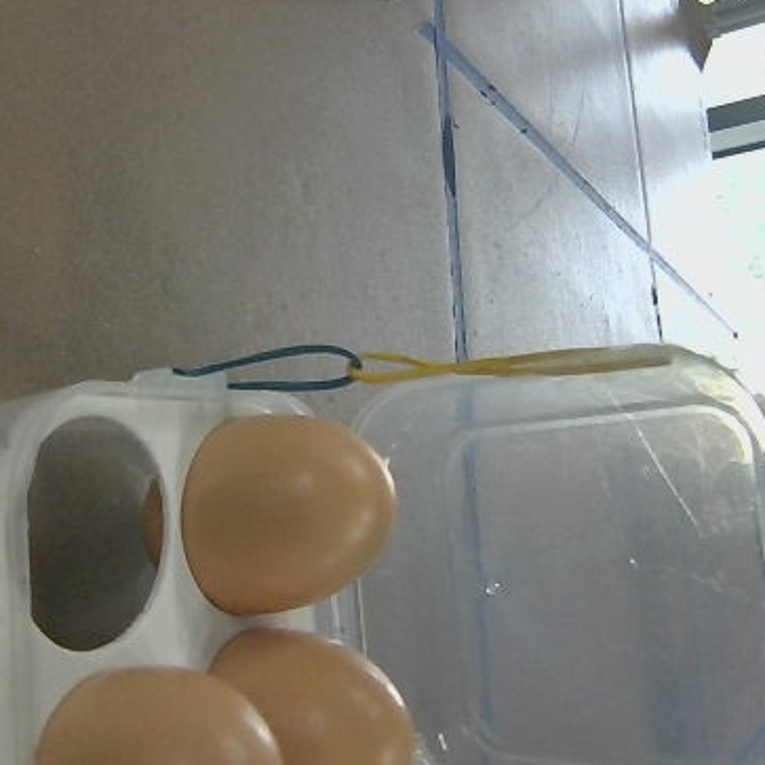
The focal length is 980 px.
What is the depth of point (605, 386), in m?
0.212
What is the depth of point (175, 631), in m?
0.195
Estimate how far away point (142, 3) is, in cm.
26.7
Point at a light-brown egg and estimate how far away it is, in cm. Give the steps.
Position in the image: (148, 749)
Edges: (38, 750), (277, 750)
Apparent size = 277 - 38 = 239 px
Actual size ~ 3.9 cm
Distance from the camera = focal length * actual size / apparent size = 980 * 3.9 / 239 = 16.0 cm
